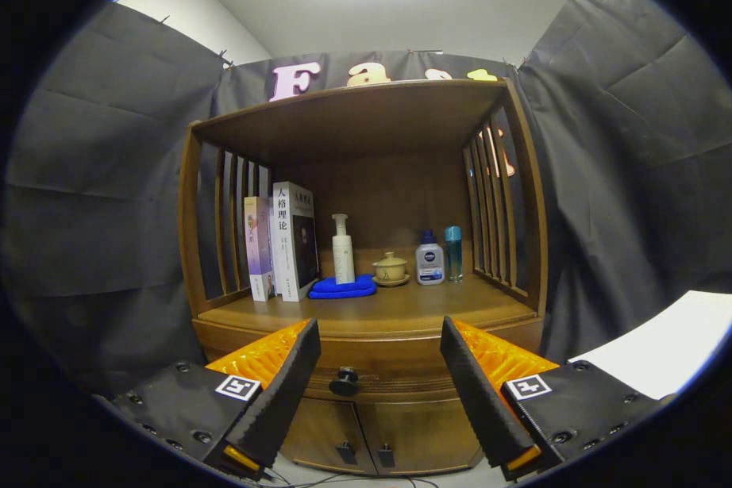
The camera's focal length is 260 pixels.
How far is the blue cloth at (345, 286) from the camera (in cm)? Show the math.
Actual size ~ 12.9 cm
Endpoints: (311, 290), (375, 284)
Size in the image = sqrt((375 - 311)**2 + (290 - 284)**2) = 64 px
Distance = focal length * actual size / size in the image = 260 * 12.9 / 64 = 52.4 cm
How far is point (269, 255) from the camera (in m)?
0.501
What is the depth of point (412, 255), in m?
0.653
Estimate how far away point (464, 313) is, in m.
0.354
